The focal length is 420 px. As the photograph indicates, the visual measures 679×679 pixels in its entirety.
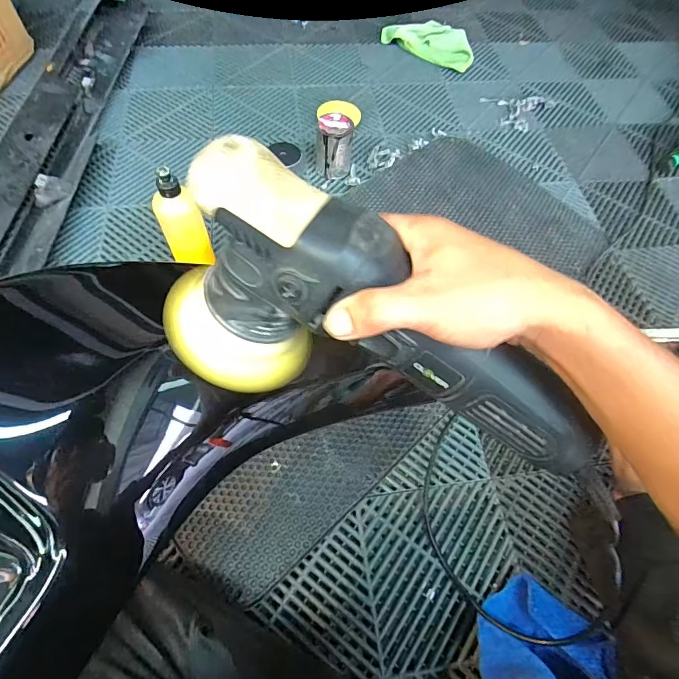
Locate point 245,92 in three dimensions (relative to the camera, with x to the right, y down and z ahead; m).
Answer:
(-0.231, -0.607, 1.021)

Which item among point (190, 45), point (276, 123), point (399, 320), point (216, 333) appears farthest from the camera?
point (190, 45)

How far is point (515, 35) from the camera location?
119.3 centimetres

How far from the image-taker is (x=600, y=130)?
0.995 meters

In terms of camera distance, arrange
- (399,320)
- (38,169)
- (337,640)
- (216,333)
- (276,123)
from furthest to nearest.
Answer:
(276,123) → (38,169) → (337,640) → (216,333) → (399,320)

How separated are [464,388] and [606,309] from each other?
87mm

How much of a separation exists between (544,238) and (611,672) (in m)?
0.658

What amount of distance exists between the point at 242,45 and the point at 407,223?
113.3 centimetres

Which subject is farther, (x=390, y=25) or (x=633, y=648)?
(x=390, y=25)

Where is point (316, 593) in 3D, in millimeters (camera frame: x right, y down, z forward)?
(-29, 316, 516)

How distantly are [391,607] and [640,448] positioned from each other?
0.410 metres

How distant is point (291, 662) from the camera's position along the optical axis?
46.8 cm

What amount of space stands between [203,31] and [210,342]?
1176 millimetres

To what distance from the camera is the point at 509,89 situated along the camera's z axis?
1.056 meters

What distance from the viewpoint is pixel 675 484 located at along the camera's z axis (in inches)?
8.46

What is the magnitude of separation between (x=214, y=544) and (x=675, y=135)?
130.1 centimetres

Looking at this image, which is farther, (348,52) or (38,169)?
(348,52)

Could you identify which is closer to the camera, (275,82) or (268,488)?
(268,488)

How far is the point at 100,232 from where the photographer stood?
768 mm

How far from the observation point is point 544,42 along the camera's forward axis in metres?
1.173

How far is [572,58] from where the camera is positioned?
3.773 feet

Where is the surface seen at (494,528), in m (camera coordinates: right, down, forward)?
(0.209, 0.256, 0.563)

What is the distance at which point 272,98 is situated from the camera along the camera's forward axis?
1.014 meters
